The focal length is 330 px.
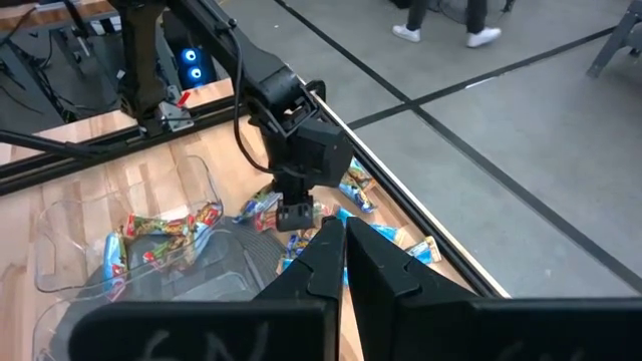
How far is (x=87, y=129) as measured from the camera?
782 mm

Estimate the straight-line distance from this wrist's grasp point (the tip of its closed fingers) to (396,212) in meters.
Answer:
0.525

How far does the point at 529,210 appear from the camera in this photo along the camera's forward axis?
1.653m

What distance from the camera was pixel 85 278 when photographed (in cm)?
53.3

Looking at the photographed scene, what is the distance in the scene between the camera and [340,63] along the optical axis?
8.683 feet

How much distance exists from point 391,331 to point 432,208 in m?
1.699

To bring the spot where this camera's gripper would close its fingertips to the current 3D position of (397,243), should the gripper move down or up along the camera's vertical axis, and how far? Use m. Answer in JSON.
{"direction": "down", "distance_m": 0.095}

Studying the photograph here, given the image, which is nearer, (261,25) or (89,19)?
(89,19)

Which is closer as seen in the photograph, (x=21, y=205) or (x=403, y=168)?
(x=21, y=205)

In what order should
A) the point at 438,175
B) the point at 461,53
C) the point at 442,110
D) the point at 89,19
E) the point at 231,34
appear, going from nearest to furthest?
the point at 231,34 → the point at 89,19 → the point at 438,175 → the point at 442,110 → the point at 461,53

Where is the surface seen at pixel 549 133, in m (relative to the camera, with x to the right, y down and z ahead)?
(1.454, -0.274, 2.049)

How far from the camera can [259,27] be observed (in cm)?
311.3

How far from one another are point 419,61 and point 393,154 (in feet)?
3.815

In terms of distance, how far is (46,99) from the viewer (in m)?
1.480

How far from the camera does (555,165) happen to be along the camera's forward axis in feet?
6.103

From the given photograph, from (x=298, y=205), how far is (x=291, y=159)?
0.245ft

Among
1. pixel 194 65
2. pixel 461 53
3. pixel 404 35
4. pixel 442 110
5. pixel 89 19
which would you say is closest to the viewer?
pixel 89 19

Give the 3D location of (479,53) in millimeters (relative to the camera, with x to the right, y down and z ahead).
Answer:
(1360, -1044, 2746)

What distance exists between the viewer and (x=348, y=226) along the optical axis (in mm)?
98

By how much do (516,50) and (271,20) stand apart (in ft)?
7.406

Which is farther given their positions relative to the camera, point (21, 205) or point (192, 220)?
point (21, 205)

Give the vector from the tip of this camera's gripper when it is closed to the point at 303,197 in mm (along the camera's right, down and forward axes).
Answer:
(-35, 12, 407)

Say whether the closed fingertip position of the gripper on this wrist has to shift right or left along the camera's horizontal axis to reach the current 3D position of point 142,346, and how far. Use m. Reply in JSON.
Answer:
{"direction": "left", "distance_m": 0.029}

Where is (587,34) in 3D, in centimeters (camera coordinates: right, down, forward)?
(243.1, -129.2, 293.7)

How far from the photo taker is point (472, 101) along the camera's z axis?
2290 millimetres

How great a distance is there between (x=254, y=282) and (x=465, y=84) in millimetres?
2407

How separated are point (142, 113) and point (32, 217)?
28.2 cm
